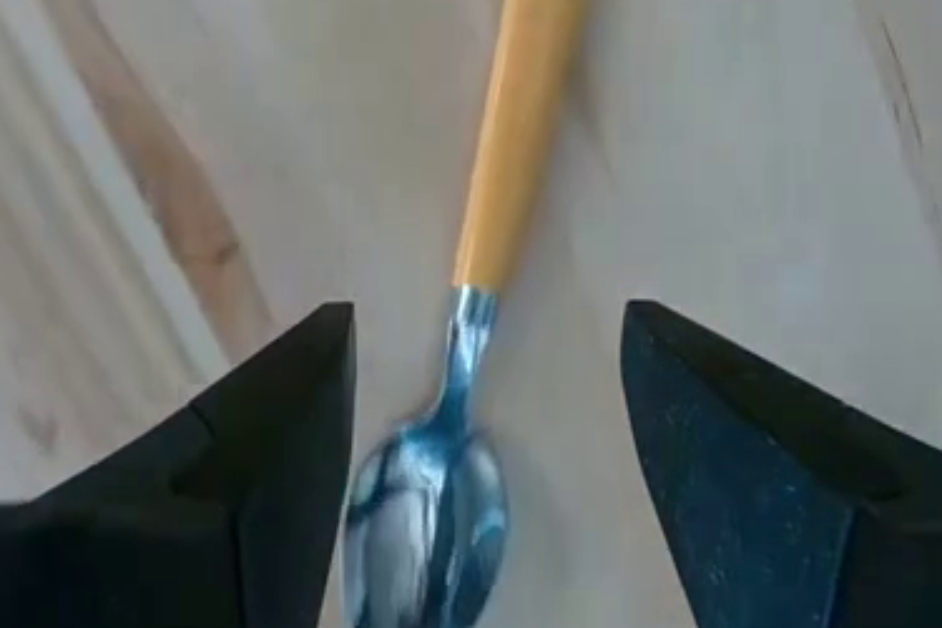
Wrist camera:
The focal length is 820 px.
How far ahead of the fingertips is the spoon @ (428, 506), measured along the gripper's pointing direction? 6.8 centimeters.
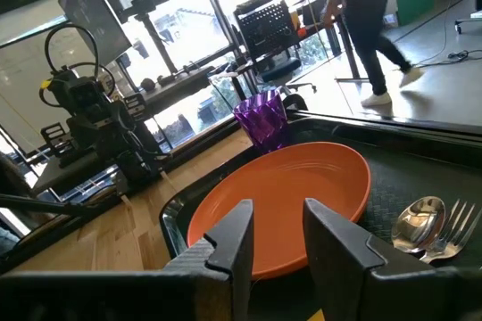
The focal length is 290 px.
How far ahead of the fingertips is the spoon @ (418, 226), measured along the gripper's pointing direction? 13.1 centimeters.
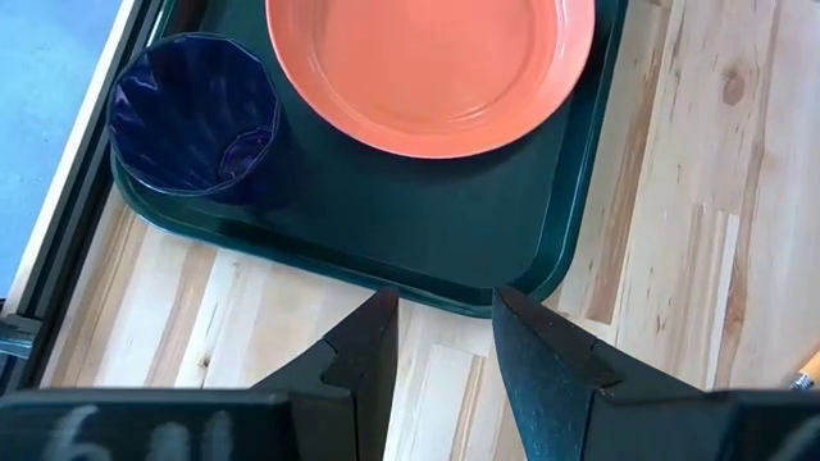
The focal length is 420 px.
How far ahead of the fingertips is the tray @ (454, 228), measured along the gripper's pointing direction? 21.2 centimeters.
